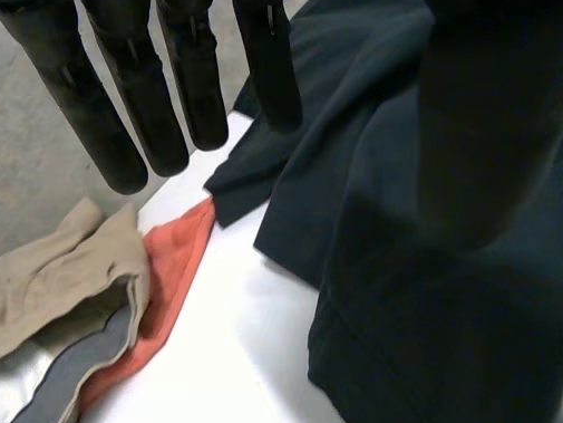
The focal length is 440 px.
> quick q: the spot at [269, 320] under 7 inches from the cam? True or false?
False.
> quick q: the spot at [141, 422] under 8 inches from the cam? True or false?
False.
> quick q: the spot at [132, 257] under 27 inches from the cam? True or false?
True.
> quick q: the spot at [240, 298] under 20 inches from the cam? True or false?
True.
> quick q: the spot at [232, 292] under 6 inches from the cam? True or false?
False.
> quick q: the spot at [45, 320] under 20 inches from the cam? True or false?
True.
